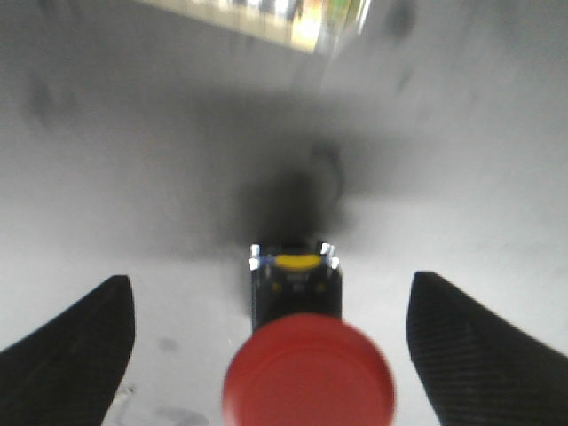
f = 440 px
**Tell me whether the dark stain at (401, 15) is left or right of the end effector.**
right

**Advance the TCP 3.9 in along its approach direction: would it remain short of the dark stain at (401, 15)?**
nope

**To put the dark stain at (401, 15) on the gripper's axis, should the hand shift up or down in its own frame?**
up

